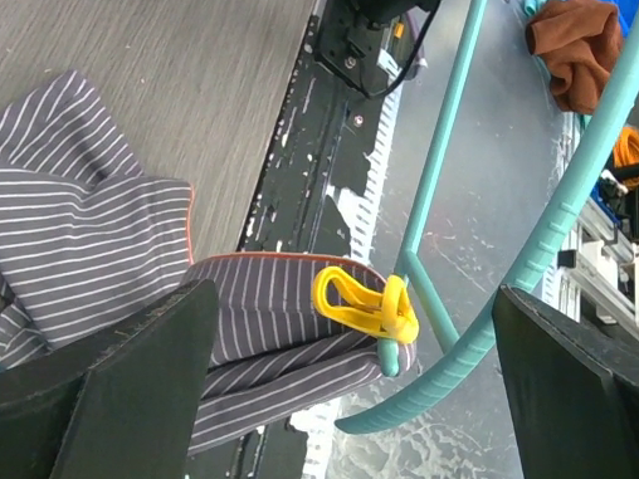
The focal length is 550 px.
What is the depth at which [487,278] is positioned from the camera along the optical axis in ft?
2.080

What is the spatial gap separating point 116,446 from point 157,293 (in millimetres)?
245

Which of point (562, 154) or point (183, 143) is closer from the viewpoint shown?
point (183, 143)

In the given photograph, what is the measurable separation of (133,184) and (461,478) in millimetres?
430

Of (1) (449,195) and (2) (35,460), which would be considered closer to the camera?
(2) (35,460)

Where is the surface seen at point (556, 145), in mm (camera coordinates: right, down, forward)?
(379, -151, 839)

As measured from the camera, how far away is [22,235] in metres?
0.289

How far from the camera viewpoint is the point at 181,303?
124 millimetres

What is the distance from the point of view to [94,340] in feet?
0.335

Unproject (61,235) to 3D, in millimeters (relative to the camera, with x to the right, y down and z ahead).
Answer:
(-138, -2, 302)

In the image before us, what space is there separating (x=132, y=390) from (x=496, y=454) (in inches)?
23.02

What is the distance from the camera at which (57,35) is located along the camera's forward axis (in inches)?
13.47

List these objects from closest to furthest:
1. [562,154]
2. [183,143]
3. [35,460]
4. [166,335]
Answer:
[35,460], [166,335], [183,143], [562,154]

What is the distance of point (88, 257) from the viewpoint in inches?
12.15

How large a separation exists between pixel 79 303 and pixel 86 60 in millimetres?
157

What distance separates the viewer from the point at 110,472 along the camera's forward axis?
89 mm

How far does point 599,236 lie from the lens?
0.872 meters

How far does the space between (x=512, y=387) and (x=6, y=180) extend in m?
0.275

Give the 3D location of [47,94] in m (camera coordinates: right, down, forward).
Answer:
(-0.151, -0.080, 0.311)

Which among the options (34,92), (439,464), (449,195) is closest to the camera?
(34,92)

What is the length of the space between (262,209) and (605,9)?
0.649 m

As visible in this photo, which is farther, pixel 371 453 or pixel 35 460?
pixel 371 453

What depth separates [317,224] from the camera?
18.18 inches
